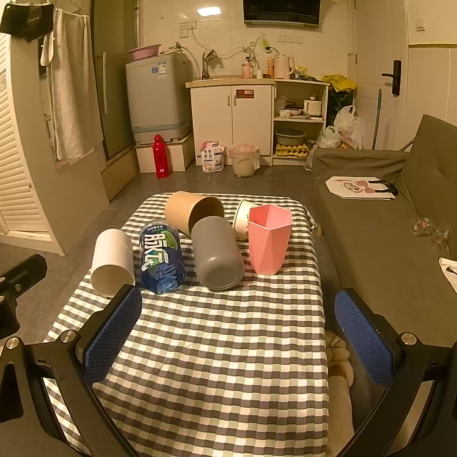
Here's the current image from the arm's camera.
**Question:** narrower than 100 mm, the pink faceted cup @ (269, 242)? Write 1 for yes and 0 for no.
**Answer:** 1

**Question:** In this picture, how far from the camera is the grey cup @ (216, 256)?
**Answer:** about 307 mm

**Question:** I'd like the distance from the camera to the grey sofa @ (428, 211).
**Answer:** about 765 mm

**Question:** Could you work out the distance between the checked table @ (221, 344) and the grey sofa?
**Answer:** about 1004 mm

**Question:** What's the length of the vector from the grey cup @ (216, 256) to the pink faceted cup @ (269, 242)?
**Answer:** about 73 mm

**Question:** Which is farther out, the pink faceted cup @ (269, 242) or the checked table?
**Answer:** the pink faceted cup

